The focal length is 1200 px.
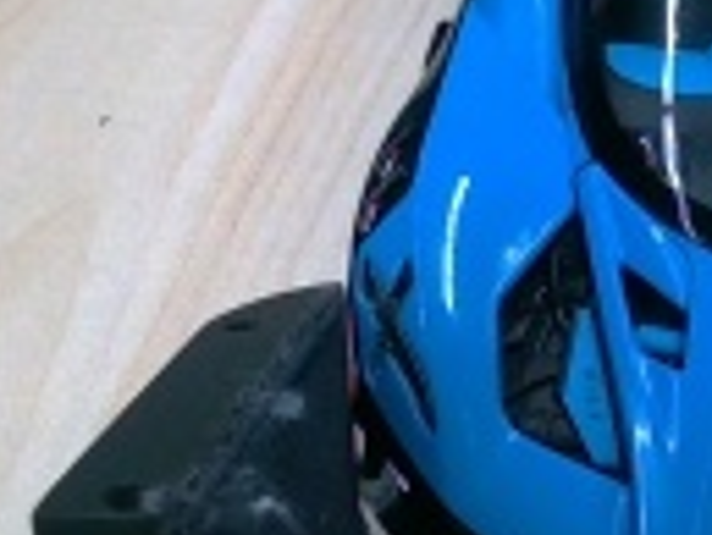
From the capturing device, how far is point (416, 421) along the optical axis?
3.36 inches

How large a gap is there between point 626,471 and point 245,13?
9.3 cm

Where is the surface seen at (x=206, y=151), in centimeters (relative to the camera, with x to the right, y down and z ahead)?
(-1.6, -1.3, 14.3)

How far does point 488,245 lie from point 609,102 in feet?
0.046

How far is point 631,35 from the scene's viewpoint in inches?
3.49

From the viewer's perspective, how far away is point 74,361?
0.132 meters

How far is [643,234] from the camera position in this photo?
0.082m

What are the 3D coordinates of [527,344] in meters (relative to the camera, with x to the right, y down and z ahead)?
(0.012, 0.005, 0.083)

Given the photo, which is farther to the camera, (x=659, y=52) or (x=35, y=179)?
(x=35, y=179)

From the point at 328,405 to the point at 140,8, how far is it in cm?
8.5

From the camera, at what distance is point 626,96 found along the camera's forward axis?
8.7cm

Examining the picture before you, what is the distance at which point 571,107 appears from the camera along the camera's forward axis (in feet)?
0.288

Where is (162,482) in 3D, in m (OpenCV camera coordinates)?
(-0.010, 0.012, 0.070)

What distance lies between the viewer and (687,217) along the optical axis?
82mm

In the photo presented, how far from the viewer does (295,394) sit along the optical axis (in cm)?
8.3

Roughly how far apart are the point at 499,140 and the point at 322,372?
0.021m

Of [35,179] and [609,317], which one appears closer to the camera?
[609,317]

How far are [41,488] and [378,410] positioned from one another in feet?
0.160

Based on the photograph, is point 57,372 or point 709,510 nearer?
point 709,510

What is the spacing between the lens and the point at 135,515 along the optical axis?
2.65 inches
